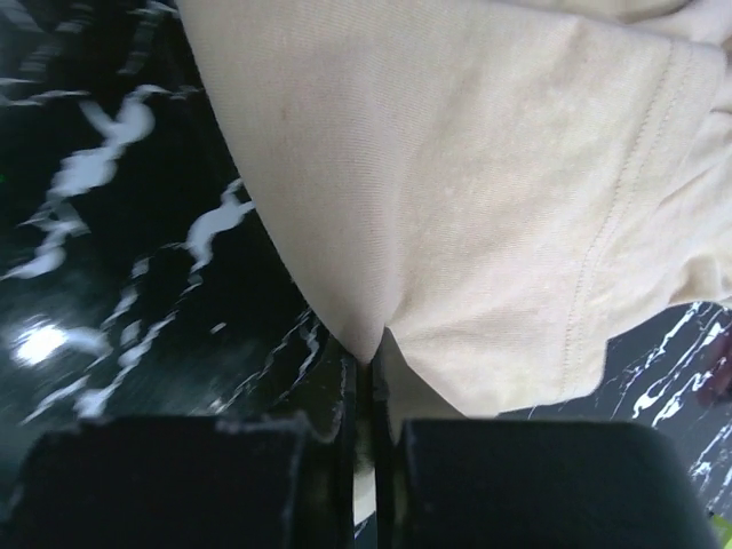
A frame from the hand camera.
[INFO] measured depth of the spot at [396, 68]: 5.2 inches
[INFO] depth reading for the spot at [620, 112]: 6.8 inches
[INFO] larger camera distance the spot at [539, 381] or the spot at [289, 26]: The spot at [539, 381]
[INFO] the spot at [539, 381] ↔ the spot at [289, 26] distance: 7.1 inches
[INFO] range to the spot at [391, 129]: 5.3 inches
